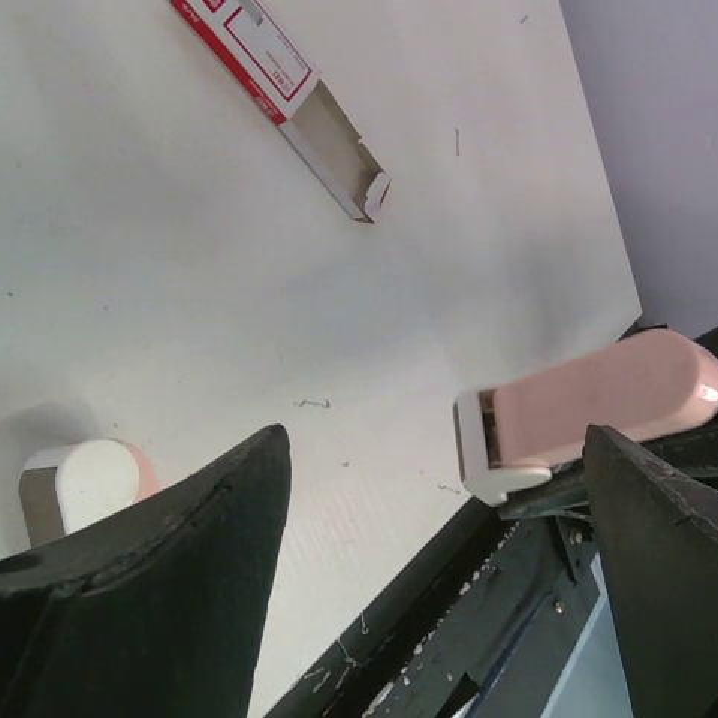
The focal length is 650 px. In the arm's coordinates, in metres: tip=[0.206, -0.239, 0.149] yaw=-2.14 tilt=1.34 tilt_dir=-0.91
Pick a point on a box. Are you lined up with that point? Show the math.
Box: at (237, 29)
Going straight down, the gripper lands at: (119, 479)
Error right in the image ~ 0.016 m
Error up in the image ~ 0.199 m
Image right, in the arm's axes = (cos(yaw), sin(yaw)) = (cos(-2.14), sin(-2.14)) = (-0.539, -0.842)
Image up, in the arm's axes = (-sin(yaw), cos(yaw)) = (0.842, -0.539)
Move = error right * image right + error up * image up = 0.016 * (-0.539, -0.842) + 0.199 * (0.842, -0.539) = (0.159, -0.121) m
Goal = tip + move = (0.206, -0.239) + (0.159, -0.121) = (0.365, -0.360) m
Distance to move = sqrt(0.159**2 + (-0.121)**2) = 0.200 m
Lined up (within 0.02 m)? 0.200 >= 0.02, so no
